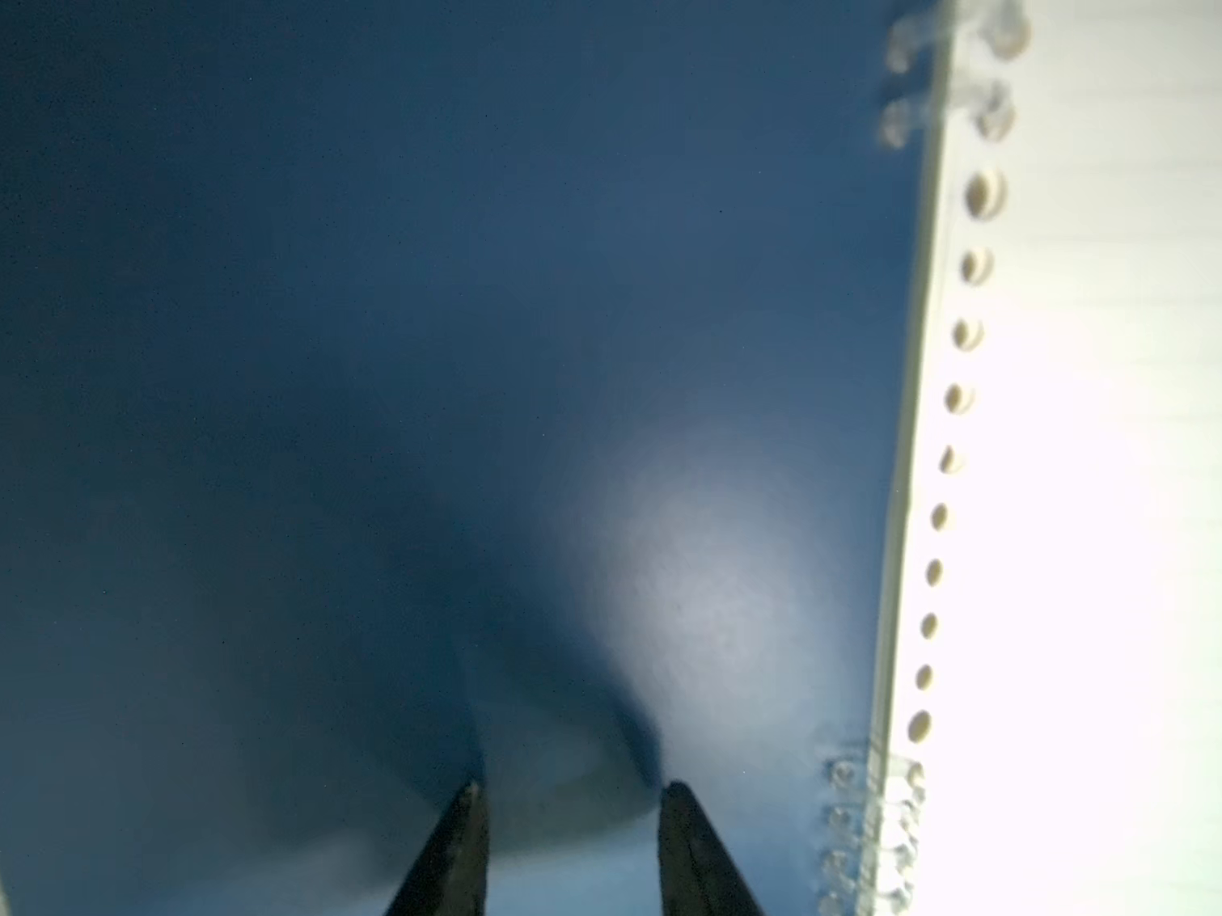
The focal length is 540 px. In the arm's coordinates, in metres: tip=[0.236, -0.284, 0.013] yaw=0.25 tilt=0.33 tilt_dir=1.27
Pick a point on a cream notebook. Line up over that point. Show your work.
Cream notebook: pixel (1112, 776)
Spot straight below the gripper: (567, 775)
Error right in the image ≈ 0.122 m
Error up in the image ≈ -0.014 m
Image right, in the arm's axes = (cos(yaw), sin(yaw)) = (cos(0.25), sin(0.25)) = (0.969, 0.247)
Image up, in the arm's axes = (-sin(yaw), cos(yaw)) = (-0.247, 0.969)
Move = error right × image right + error up × image up = 0.122 × (0.969, 0.247) + (-0.014) × (-0.247, 0.969) = (0.122, 0.017) m
Goal = tip + move = (0.236, -0.284) + (0.122, 0.017) = (0.358, -0.267) m
Distance to move = √(0.122² + 0.017²) = 0.123 m
Lined up to begin with (within 0.02 m)? 0.123 ≥ 0.02, so no
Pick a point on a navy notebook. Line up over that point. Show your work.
Navy notebook: pixel (363, 341)
Spot straight below the gripper: (567, 775)
Error right in the image ≈ -0.031 m
Error up in the image ≈ 0.073 m
Image right, in the arm's axes = (cos(yaw), sin(yaw)) = (cos(0.25), sin(0.25)) = (0.969, 0.247)
Image up, in the arm's axes = (-sin(yaw), cos(yaw)) = (-0.247, 0.969)
Move = error right × image right + error up × image up = -0.031 × (0.969, 0.247) + 0.073 × (-0.247, 0.969) = (-0.048, 0.063) m
Goal = tip + move = (0.236, -0.284) + (-0.048, 0.063) = (0.188, -0.221) m
Distance to move = √((-0.048)² + 0.063²) = 0.079 m
Lined up to begin with (within 0.02 m)? 0.079 ≥ 0.02, so no
